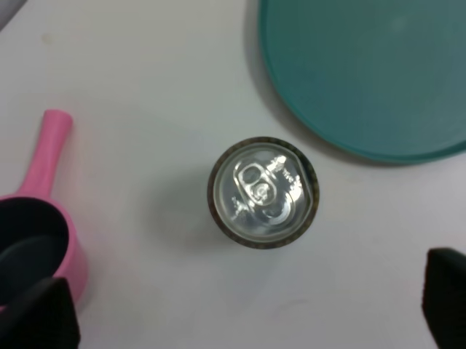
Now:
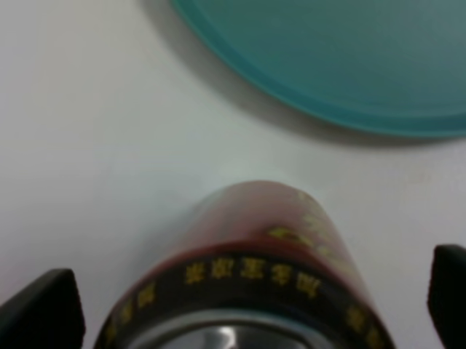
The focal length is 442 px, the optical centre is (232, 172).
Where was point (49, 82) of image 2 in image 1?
[193, 85]
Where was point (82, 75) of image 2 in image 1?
[210, 87]
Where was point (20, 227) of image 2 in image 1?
[154, 147]
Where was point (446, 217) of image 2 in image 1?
[357, 202]
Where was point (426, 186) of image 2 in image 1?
[352, 185]
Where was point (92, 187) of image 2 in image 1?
[197, 139]
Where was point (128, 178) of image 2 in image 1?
[216, 140]
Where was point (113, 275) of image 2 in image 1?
[193, 183]
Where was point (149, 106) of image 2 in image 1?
[237, 111]
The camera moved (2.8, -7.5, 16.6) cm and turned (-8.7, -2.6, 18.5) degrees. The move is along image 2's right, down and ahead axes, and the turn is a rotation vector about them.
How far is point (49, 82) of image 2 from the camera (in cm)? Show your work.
Same point in image 1: (193, 85)
Lens distortion: small
With the camera's turn undone = (193, 85) rotated by (8.7, 2.6, -18.5) degrees = (174, 29)
Disparity in x = 174 - 49 = 125 px
Pixels from centre = 174 - 232 = -58 px
Depth = (focal length · move right - pixels from centre · move ahead) / disparity = (442 · 2.8 - (-58) · 16.6) / 125 = (1237.6 - (-962.8)) / 125 = 2200.4 / 125 = 17.6 cm
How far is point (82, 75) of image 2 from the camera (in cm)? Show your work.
Same point in image 1: (210, 87)
Lens distortion: small
With the camera's turn undone = (210, 87) rotated by (8.7, 2.6, -18.5) degrees = (191, 25)
Disparity in x = 191 - 82 = 109 px
Pixels from centre = 191 - 232 = -41 px
Depth = (focal length · move right - pixels from centre · move ahead) / disparity = (442 · 2.8 - (-41) · 16.6) / 109 = (1237.6 - (-680.6)) / 109 = 1918.2 / 109 = 17.6 cm
